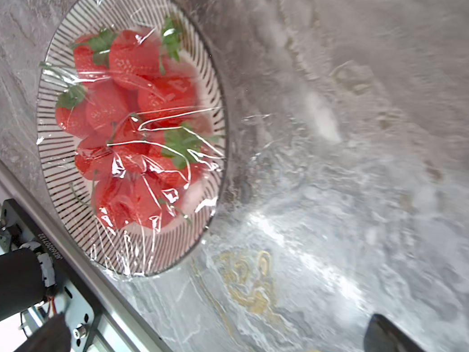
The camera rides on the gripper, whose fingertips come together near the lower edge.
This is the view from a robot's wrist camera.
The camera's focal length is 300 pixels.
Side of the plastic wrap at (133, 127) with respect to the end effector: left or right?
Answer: For the plastic wrap at (133, 127), it's left.
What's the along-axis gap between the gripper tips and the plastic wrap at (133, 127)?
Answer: I'd say 0.139 meters.
